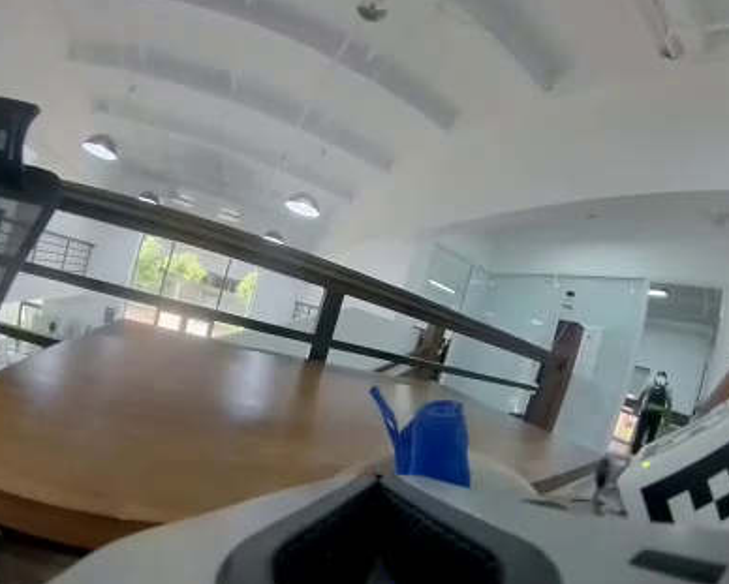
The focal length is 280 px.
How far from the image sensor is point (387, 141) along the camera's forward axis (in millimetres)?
4169

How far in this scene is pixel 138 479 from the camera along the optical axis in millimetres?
128

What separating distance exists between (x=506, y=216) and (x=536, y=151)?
0.66m

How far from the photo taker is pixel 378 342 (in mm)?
2578

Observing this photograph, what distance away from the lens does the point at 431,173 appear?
362.7 centimetres

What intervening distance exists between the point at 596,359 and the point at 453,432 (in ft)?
12.73

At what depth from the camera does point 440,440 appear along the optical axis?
148 millimetres

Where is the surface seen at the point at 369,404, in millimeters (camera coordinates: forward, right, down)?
(492, 8, 206)

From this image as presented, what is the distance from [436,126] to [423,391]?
3.81 meters

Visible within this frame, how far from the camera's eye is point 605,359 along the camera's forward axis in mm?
2699

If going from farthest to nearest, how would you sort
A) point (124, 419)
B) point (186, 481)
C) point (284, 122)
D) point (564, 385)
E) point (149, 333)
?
point (284, 122)
point (564, 385)
point (149, 333)
point (124, 419)
point (186, 481)

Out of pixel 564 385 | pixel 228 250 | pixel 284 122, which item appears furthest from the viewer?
pixel 284 122

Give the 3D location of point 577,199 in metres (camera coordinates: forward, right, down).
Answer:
(1.753, 1.515, -0.712)

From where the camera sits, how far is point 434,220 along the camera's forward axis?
3.23 meters

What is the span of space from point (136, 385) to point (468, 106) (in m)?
4.03

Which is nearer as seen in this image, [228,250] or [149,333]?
[149,333]

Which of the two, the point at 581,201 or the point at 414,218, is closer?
the point at 581,201

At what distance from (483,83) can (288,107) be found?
2727 millimetres

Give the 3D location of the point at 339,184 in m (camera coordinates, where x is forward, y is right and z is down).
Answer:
(5.612, -0.503, -2.151)

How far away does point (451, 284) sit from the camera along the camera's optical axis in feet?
14.59

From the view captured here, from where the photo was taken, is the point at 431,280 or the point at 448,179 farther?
the point at 431,280

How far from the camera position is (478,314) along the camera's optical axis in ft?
15.15

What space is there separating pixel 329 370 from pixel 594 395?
355.9cm
